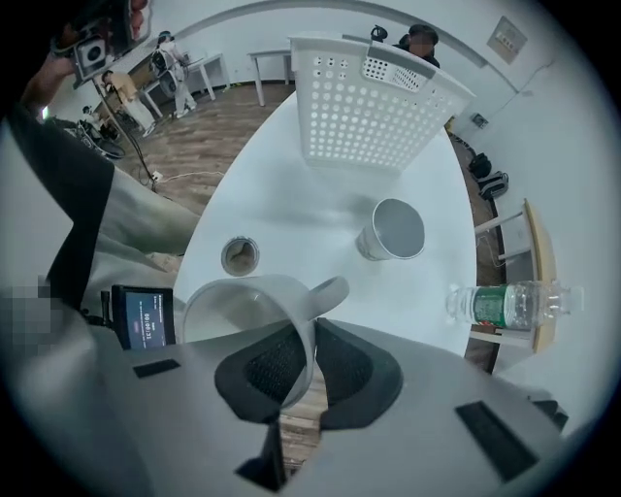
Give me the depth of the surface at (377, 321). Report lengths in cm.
It's roughly 21.9 cm from the lens.
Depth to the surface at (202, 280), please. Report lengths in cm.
It's 22.9 cm away.
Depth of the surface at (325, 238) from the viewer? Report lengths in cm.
It's roughly 25.4 cm from the lens.
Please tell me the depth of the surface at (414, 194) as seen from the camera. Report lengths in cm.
Roughly 28.9 cm.
